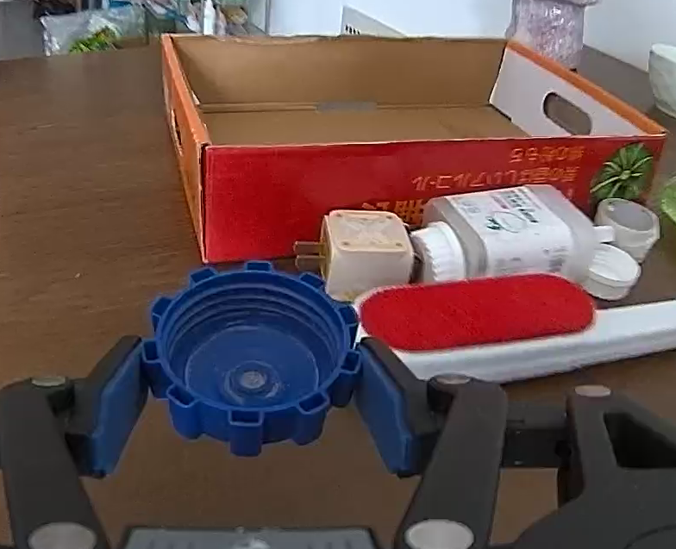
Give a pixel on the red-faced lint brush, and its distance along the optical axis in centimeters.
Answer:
(517,326), 29.0 centimeters

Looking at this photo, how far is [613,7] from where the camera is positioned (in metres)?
0.893

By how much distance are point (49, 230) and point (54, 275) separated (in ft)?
0.154

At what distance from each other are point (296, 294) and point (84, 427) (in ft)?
0.245

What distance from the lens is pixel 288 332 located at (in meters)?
0.161

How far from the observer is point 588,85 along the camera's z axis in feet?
1.594

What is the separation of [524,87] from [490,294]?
32.6 cm

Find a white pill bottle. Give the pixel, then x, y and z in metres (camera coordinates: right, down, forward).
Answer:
[504, 233], at (0.088, -0.020, 0.332)

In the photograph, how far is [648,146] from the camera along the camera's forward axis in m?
0.409

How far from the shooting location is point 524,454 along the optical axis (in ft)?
0.339

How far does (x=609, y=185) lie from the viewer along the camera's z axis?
416 millimetres

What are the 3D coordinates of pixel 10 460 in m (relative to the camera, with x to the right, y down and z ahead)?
(-0.042, 0.026, 0.074)

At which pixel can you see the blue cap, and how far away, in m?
(252,362), 0.153 m

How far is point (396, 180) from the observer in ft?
1.160

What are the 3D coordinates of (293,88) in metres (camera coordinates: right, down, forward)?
(-0.037, -0.161, 0.541)

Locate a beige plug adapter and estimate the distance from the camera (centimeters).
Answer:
(366, 252), 32.3 centimeters

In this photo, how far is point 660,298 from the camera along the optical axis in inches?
14.57

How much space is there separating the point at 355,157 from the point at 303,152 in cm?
2.9

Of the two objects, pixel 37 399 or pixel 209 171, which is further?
pixel 209 171

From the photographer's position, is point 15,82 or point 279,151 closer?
point 279,151

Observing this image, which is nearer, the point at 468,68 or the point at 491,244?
the point at 491,244

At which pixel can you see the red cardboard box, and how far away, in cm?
[397,171], 35.0 cm
